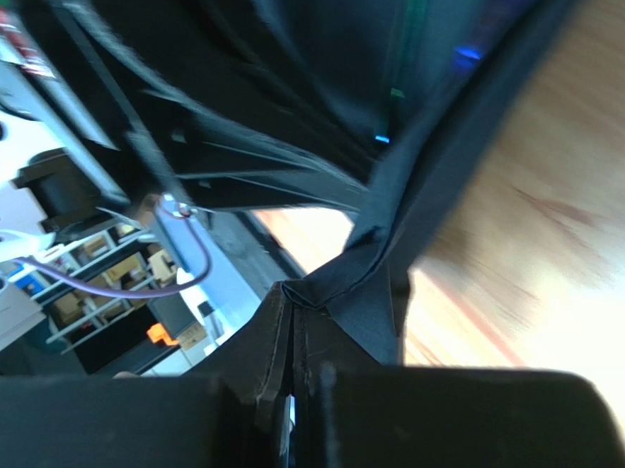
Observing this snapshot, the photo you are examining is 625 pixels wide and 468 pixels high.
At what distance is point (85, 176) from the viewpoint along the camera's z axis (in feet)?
1.416

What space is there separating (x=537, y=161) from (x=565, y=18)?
40 millimetres

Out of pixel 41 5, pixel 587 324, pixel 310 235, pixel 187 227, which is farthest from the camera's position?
pixel 187 227

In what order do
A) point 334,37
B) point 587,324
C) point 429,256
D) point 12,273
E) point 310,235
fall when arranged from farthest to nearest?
point 12,273, point 310,235, point 429,256, point 334,37, point 587,324

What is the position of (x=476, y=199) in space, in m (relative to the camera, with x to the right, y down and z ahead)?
(0.055, -0.012, 0.156)

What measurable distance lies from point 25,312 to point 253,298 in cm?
72.4

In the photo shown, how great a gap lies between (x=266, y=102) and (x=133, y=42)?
0.042 metres

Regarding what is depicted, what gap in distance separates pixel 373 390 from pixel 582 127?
0.108 metres

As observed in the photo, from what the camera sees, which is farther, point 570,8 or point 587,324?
point 587,324

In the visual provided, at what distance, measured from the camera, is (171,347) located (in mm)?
4001

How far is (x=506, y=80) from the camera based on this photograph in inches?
4.50

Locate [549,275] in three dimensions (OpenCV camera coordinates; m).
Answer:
(0.076, 0.013, 0.149)

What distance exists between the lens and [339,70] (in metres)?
0.176

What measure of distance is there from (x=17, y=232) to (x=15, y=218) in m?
0.013

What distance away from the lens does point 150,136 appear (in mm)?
137

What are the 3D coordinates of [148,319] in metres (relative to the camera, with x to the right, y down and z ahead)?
(-1.535, 0.803, 4.189)

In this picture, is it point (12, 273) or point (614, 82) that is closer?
point (614, 82)

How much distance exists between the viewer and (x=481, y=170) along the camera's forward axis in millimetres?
148

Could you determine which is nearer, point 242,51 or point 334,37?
point 242,51

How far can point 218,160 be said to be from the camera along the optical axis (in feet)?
0.519

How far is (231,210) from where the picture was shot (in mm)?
179

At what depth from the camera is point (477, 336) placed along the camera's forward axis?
0.202 meters

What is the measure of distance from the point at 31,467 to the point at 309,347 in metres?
0.063
